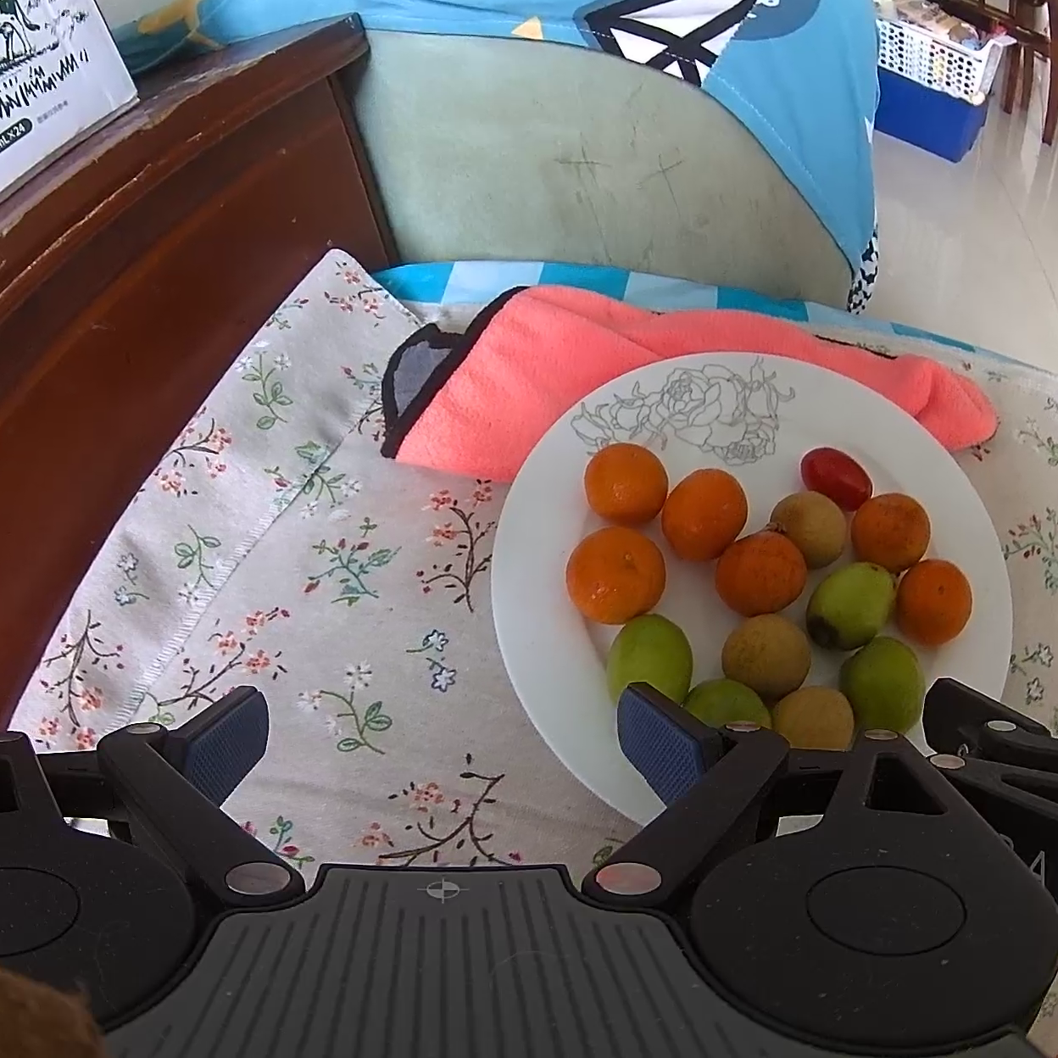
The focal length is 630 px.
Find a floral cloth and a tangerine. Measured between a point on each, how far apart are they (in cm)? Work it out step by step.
Floral cloth: at (281, 558), depth ≈ 28.1 cm
Tangerine: at (615, 570), depth ≈ 19.9 cm
Difference across the image ≈ 12.9 cm
Depth difference = 28.1 − 19.9 = 8.2 cm
Straight-line distance = √(difference across the image² + depth difference²) = √(12.9² + 8.2²) = 15.3 cm
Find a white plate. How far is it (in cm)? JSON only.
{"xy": [743, 413], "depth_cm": 24.4}
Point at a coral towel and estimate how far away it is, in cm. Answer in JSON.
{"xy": [470, 401], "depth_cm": 26.4}
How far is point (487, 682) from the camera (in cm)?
22.4
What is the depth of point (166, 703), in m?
0.250
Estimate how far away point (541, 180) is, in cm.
34.1
